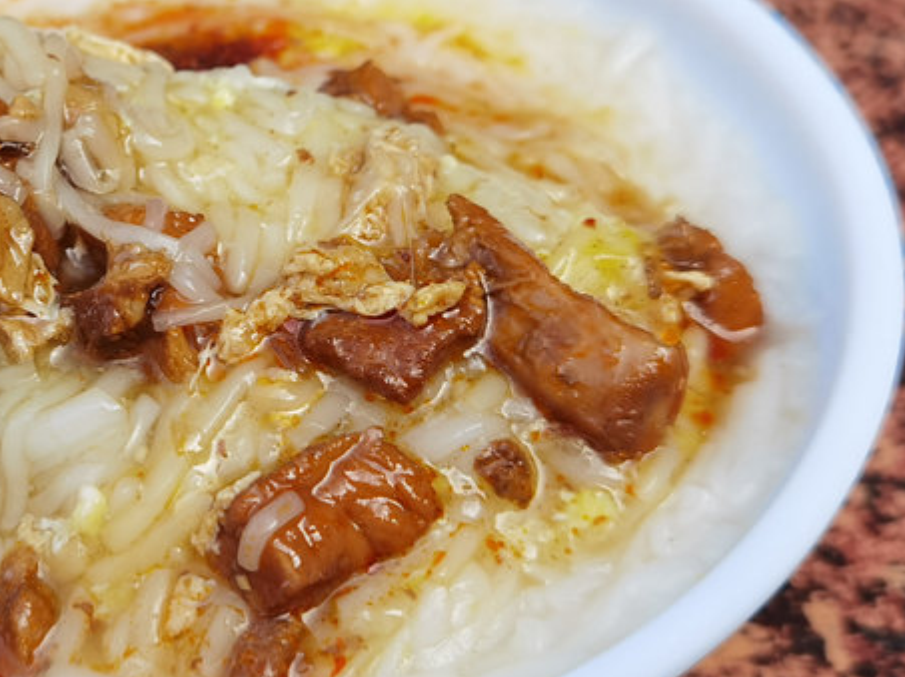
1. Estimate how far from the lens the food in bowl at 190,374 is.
7.6 inches or so.
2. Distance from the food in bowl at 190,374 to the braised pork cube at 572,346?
Estimated: 1.4 inches.
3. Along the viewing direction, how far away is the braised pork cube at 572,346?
Approximately 7.5 inches.
